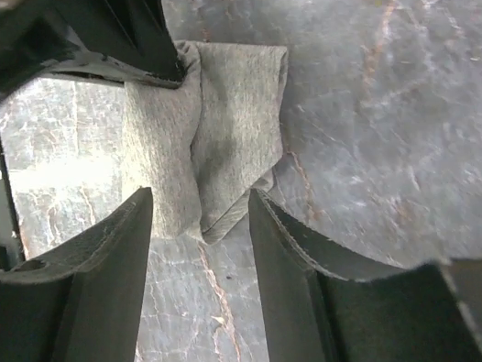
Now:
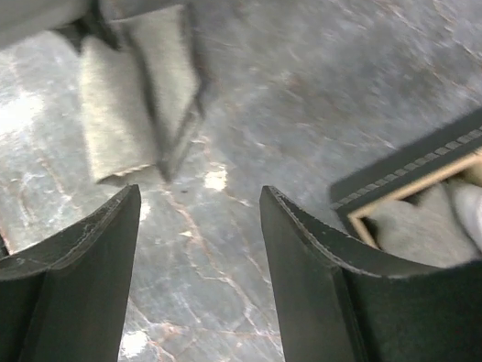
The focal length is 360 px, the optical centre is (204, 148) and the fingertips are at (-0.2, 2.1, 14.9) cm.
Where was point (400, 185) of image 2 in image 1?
out of view
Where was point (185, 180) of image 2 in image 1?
[234, 267]
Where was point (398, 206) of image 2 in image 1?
out of view
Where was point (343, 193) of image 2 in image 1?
out of view
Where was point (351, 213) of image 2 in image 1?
out of view
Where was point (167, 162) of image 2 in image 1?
[217, 241]
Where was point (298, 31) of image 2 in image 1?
[430, 155]
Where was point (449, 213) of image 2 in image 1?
out of view
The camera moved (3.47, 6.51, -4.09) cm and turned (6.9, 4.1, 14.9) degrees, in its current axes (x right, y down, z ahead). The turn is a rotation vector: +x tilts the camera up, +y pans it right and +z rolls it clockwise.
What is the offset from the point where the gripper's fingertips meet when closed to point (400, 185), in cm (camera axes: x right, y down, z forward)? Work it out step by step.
Match in image 1: out of view, so can't triangulate
Depth by eye ≈ 15.8 cm
Right of the camera = (x − centre x) × depth / focal length = (400 − 204) × 15.8 / 360 = 8.6 cm
Down from the camera = (y − centre y) × depth / focal length = (185 − 148) × 15.8 / 360 = 1.6 cm
Offset = (right, down, depth) − fingertips = (8.6, 1.6, 15.8) − (-0.2, 2.1, 14.9) = (8.8, -0.5, 0.9) cm
Would the fingertips close on that exact spot? no
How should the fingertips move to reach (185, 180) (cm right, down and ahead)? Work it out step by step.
Match in image 1: (234, 267)
Lens distortion: small
Without the rotation = (234, 267) rotated by (-6.9, -4.1, -14.9) degrees = (246, 307)
Parallax in y = 307 − 180 = 127 px
Pixels from centre = 307 − 148 = 159 px
Depth = (focal length × move down − pixels from centre × move ahead) / parallax = (360 × 6.51 − 159 × (-4.09)) / 127 = (2343.6 − (-650.31)) / 127 = 2993.91 / 127 = 23.6 cm
Right of the camera = (x − centre x) × depth / focal length = (185 − 204) × 23.6 / 360 = -1.2 cm
Down from the camera = (y − centre y) × depth / focal length = (180 − 148) × 23.6 / 360 = 2.1 cm
Offset = (right, down, depth) − fingertips = (-1.2, 2.1, 23.6) − (-0.2, 2.1, 14.9) = (-1.0, 0.0, 8.7) cm
Would the fingertips close on that exact spot? no
